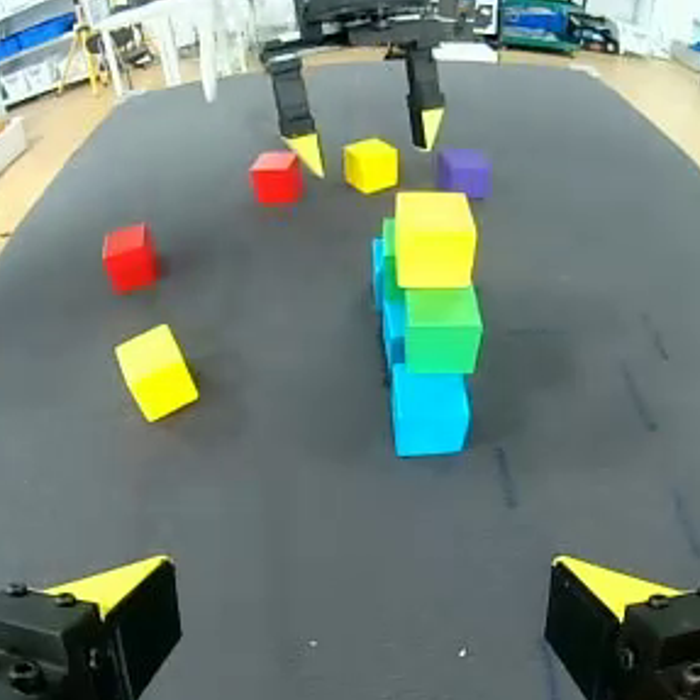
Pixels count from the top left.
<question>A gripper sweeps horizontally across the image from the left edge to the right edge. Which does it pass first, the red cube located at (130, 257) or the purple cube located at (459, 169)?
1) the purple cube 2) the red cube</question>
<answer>2</answer>
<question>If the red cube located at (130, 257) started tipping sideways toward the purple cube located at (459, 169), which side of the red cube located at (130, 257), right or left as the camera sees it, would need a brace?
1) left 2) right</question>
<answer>2</answer>
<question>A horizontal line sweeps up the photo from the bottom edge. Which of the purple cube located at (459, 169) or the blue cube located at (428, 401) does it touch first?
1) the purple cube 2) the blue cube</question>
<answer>2</answer>
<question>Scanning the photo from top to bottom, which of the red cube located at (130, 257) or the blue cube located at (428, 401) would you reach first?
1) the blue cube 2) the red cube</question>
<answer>2</answer>
